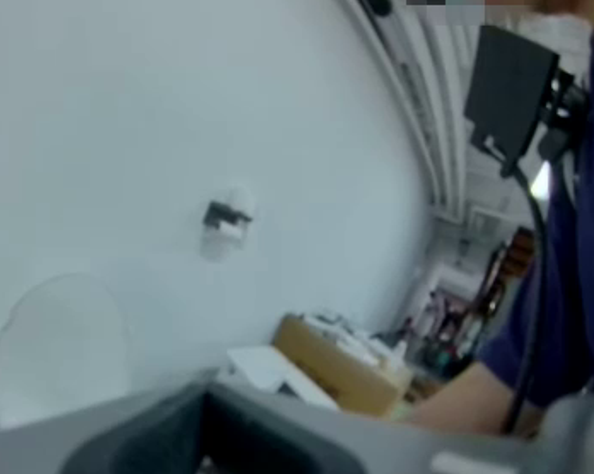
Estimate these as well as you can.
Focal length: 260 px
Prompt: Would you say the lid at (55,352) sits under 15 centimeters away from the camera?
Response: No

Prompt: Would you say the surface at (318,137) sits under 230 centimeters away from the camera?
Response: Yes

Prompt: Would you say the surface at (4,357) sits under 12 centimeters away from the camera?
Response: No

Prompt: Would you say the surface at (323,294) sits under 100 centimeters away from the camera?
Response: No

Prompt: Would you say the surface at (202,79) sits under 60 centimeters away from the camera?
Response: No

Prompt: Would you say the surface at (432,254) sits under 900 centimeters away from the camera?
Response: Yes

